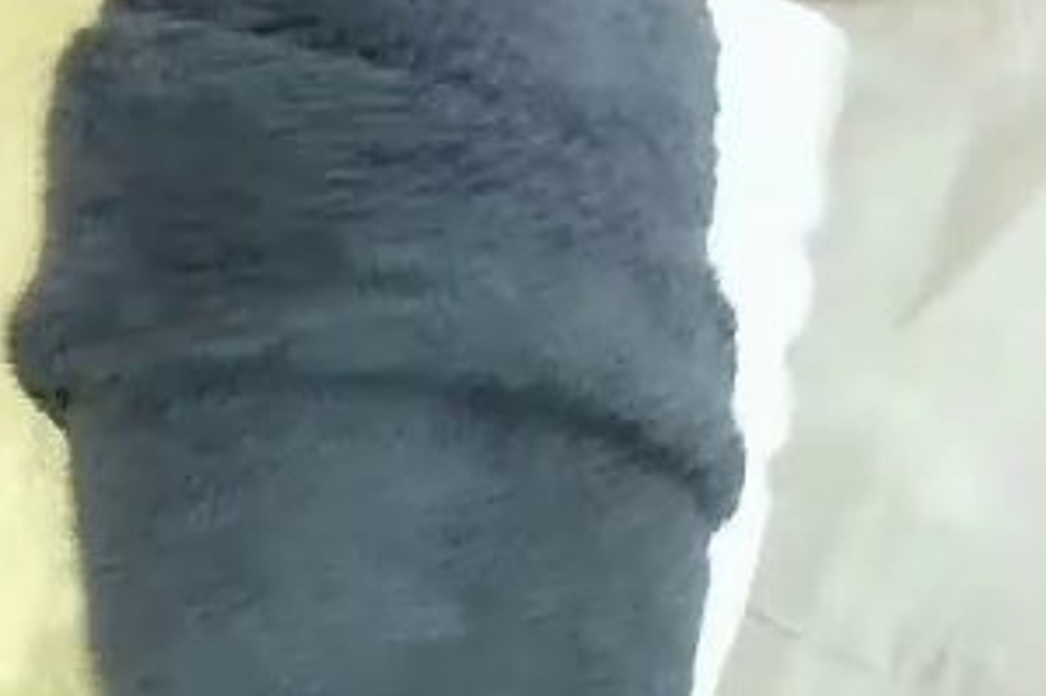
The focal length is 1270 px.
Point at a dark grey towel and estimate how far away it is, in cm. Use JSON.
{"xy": [372, 334], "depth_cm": 10.8}
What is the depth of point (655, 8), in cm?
11.5
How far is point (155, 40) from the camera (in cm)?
11.0
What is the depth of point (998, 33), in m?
0.199
